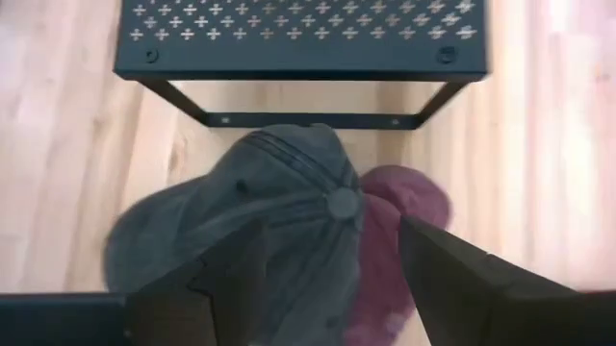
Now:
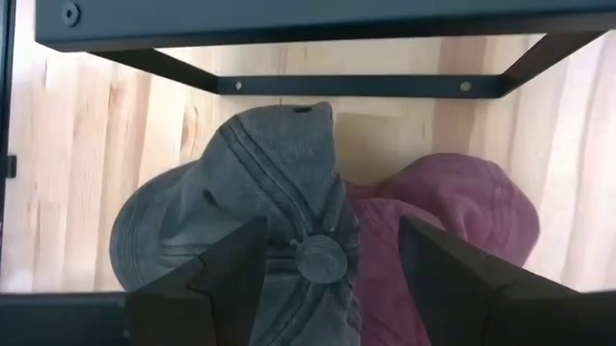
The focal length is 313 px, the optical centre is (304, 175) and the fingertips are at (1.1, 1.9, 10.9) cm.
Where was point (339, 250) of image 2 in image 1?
[354, 195]
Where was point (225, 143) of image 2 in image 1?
[255, 146]
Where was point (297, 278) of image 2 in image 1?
[325, 219]
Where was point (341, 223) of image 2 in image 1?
[353, 182]
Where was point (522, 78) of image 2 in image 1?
[427, 116]
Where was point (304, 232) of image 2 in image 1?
[330, 188]
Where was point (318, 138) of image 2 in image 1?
[329, 138]
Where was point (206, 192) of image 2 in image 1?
[239, 182]
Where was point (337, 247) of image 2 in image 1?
[353, 194]
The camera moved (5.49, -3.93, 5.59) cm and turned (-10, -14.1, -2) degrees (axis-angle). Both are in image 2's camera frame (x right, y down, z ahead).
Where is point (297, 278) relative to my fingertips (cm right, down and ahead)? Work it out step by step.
In image 1: (325, 219)
Lens distortion: small
With the camera's turn undone = (325, 219) rotated by (10, 14.1, 2) degrees = (404, 167)
Parallax in y = 167 - 278 = -111 px
Pixels from centre = 167 - 175 = -8 px
Depth = (focal length · move down - pixels from centre · move ahead) / parallax = (313 · (-3.93) - (-8) · 5.59) / (-111) = (-1230.09 - (-44.72)) / (-111) = -1185.37 / (-111) = 10.7 cm
Right of the camera = (x - centre x) · depth / focal length = (297 - 304) · 10.7 / 313 = -0.2 cm
Down from the camera = (y - centre y) · depth / focal length = (278 - 175) · 10.7 / 313 = 3.5 cm
Offset = (right, down, depth) - fingertips = (-0.2, 3.5, 10.7) - (1.1, 1.9, 10.9) = (-1.3, 1.6, -0.2) cm
Between the fingers? maybe
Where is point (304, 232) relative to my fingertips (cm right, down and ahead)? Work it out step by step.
In image 1: (330, 188)
Lens distortion: small
With the camera's turn undone = (330, 188) rotated by (10, 14.1, 2) degrees = (412, 134)
Parallax in x = 412 - 304 = 108 px
Pixels from centre = 412 - 304 = 108 px
Depth = (focal length · move right - pixels from centre · move ahead) / parallax = (313 · 5.49 - 108 · 5.59) / 108 = (1718.37 - 603.72) / 108 = 1114.65 / 108 = 10.3 cm
Right of the camera = (x - centre x) · depth / focal length = (304 - 304) · 10.3 / 313 = 0.0 cm
Down from the camera = (y - centre y) · depth / focal length = (232 - 175) · 10.3 / 313 = 1.9 cm
Offset = (right, down, depth) - fingertips = (0.0, 1.9, 10.3) - (1.1, 1.9, 10.9) = (-1.1, 0.0, -0.6) cm
Between the fingers? yes
